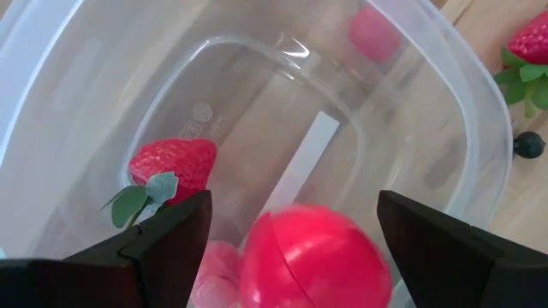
Which way would a fan aimed from the red ball at the strawberry at (175, 167) push the air, left or right as seen by the camera?
Left

Put a dot at the midpoint of the red ball and the strawberry at (175, 167): is the strawberry at (175, 167) to the dot's right or left?
Left

Sweeping upward from the bottom border of the picture, would the tupperware be reached after the strawberry at (175, 167)?
Yes

Switching sharp focus from the red ball to the tupperware, should the focus distance move farther or nearer?
Farther

